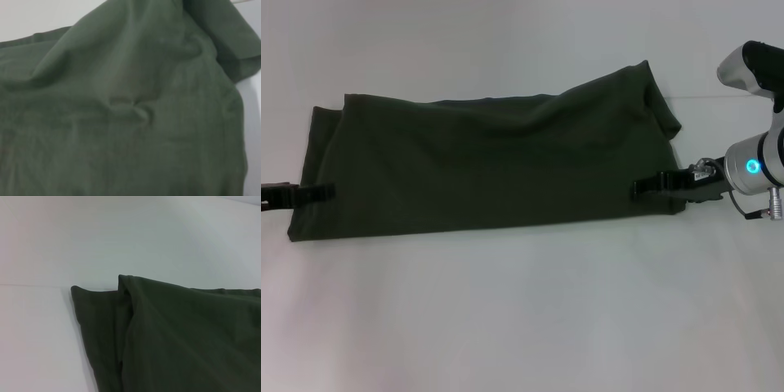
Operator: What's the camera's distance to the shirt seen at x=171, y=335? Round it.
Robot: 32 cm
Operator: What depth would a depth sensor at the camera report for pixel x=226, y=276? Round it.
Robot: 49 cm
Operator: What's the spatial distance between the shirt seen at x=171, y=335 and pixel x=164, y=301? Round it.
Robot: 5 cm
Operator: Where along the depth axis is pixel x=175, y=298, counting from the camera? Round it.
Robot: 36 cm
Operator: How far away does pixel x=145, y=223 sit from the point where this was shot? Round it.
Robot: 58 cm
